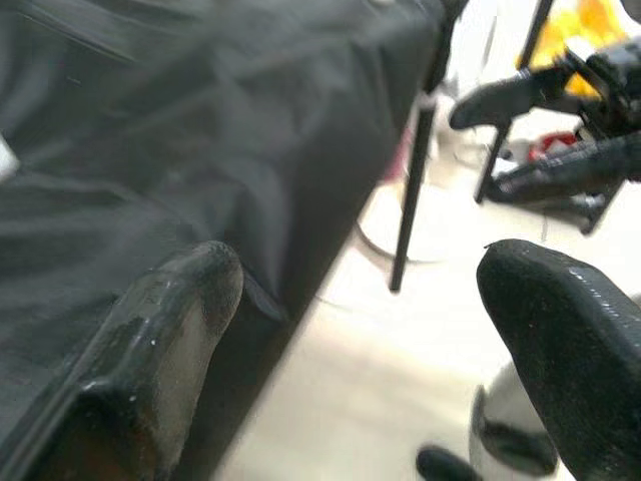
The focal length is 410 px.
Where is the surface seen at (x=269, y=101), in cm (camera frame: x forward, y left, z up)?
(21.9, 3.0, 7.5)

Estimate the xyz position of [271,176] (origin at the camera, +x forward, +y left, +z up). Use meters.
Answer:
(0.183, 0.024, 0.028)

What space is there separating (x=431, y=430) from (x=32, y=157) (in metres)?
0.847

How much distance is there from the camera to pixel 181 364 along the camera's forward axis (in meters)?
0.067

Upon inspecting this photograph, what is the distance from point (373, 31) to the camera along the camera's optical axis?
294 millimetres

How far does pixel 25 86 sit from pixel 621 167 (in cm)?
32.0

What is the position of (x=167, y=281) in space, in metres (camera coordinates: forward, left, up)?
(0.072, 0.028, -0.008)

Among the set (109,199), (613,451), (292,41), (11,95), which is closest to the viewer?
(613,451)

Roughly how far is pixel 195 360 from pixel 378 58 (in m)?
0.266

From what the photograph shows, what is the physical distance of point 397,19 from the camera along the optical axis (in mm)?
321

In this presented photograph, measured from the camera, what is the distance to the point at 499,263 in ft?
0.302

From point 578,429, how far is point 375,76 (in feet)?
0.850

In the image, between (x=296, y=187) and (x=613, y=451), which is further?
(x=296, y=187)

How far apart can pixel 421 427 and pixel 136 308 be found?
0.875 metres

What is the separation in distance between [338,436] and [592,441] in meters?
0.842

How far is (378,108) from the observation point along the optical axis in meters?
0.269

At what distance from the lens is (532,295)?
0.079 m

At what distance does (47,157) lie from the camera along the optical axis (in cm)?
17.3

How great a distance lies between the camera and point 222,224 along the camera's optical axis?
0.156m

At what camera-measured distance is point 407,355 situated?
90.1 centimetres

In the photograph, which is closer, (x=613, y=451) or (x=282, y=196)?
(x=613, y=451)

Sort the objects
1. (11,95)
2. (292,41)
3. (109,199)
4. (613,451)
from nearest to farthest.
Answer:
(613,451)
(109,199)
(11,95)
(292,41)

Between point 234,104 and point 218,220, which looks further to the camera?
point 234,104
